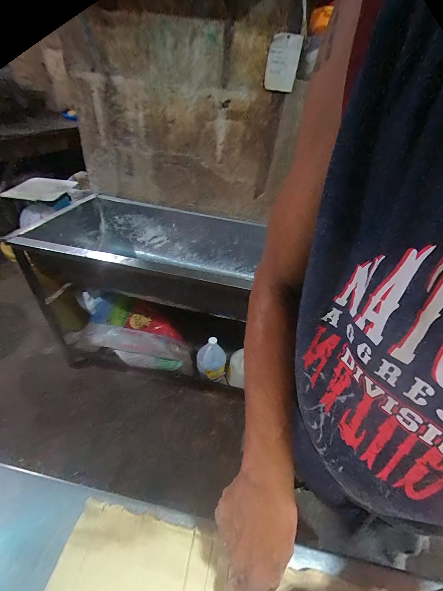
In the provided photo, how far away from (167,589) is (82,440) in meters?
1.009

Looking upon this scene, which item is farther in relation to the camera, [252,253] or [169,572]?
[252,253]

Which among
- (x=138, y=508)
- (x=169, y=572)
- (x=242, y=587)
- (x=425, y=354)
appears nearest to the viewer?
(x=425, y=354)

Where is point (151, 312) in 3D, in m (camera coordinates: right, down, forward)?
(-0.354, 0.084, 1.240)

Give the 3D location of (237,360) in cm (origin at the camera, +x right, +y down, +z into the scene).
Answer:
(7.9, 32.6, 122.7)

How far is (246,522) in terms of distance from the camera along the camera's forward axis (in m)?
0.255

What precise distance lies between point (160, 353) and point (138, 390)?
0.217m

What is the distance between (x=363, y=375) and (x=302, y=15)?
1.071 meters

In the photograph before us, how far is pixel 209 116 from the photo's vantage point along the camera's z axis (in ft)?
3.017

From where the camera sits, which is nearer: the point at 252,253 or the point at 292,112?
the point at 292,112

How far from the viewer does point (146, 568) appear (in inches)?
11.33

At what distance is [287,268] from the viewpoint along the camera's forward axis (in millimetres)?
278

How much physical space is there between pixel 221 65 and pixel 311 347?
0.973 metres

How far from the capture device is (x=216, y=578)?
0.938ft

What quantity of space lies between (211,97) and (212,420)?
4.404ft

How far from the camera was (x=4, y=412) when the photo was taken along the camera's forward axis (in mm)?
1091

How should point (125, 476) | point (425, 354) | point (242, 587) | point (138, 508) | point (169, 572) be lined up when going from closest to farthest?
point (425, 354), point (242, 587), point (169, 572), point (138, 508), point (125, 476)

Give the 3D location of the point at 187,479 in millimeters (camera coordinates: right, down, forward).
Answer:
(-149, 797, 1064)

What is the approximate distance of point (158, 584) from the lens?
0.281m

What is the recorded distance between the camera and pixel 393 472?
0.206m

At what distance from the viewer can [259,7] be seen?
696mm

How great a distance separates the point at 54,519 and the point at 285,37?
4.087 ft

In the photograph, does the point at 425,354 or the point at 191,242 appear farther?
the point at 191,242
